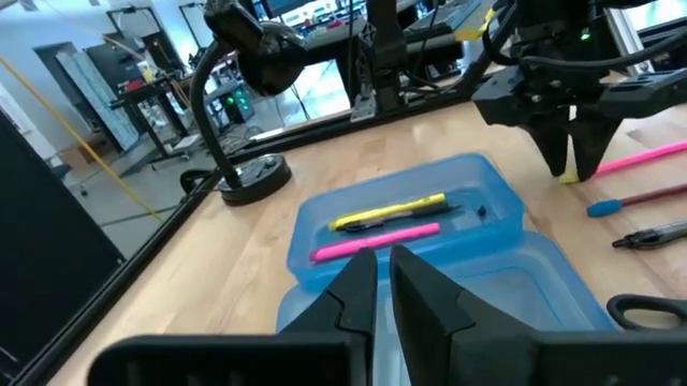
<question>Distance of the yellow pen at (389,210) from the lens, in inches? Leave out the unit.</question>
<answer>15.5</answer>
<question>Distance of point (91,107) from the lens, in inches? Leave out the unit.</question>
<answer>166.6</answer>
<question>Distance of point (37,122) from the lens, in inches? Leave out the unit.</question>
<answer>160.6</answer>
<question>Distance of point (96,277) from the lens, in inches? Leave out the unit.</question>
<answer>87.9</answer>
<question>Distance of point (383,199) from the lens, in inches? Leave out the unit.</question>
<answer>16.3</answer>
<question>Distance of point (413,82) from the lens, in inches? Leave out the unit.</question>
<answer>28.1</answer>
